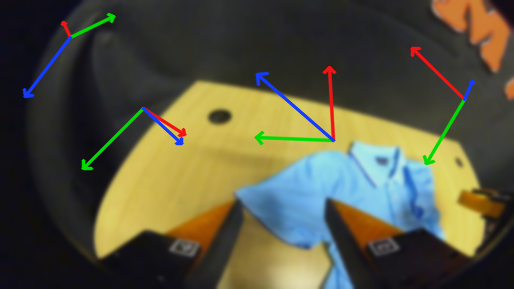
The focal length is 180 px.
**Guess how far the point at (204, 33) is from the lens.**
30.2 centimetres.

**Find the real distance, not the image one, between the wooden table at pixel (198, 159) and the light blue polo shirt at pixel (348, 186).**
26.8 centimetres.

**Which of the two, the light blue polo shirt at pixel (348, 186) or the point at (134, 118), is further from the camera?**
The point at (134, 118).

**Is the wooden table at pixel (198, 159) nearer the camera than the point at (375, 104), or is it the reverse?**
The wooden table at pixel (198, 159).

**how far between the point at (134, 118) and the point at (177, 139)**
23.1 centimetres.

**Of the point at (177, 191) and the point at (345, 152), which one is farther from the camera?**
The point at (345, 152).

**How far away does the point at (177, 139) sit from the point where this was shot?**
31.4 centimetres.

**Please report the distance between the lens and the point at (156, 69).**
37.3 centimetres.

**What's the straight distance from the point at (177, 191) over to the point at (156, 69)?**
36.7 centimetres.

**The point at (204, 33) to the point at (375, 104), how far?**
48.4 centimetres.

